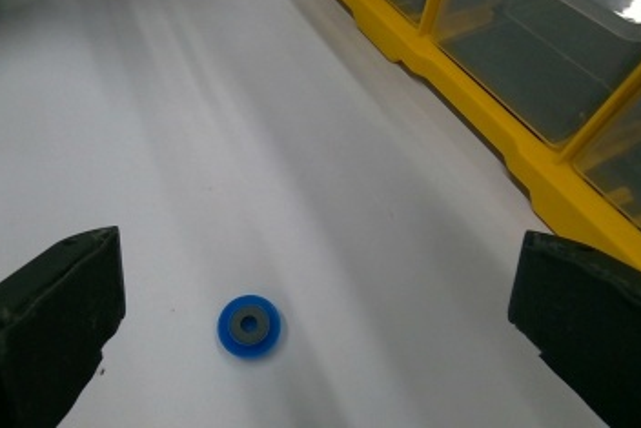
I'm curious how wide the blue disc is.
2.9 cm
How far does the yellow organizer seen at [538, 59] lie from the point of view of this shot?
20.1 cm
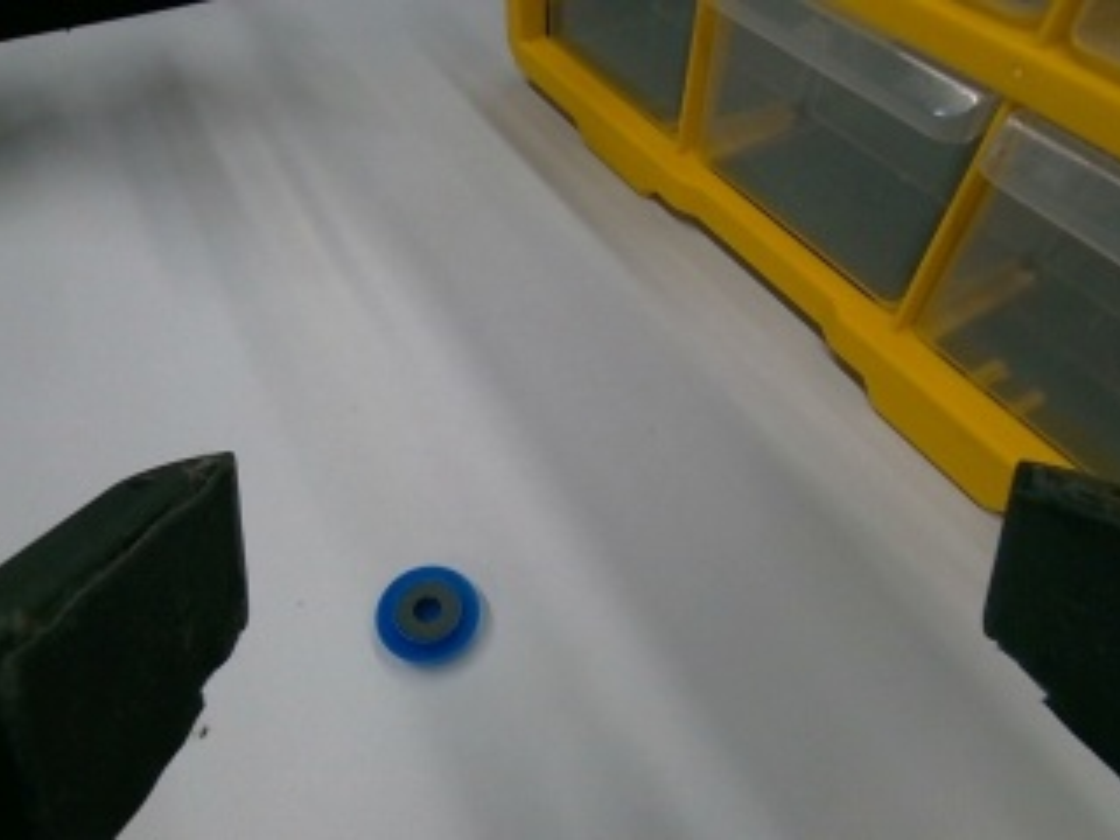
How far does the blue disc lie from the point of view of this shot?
21.8 cm
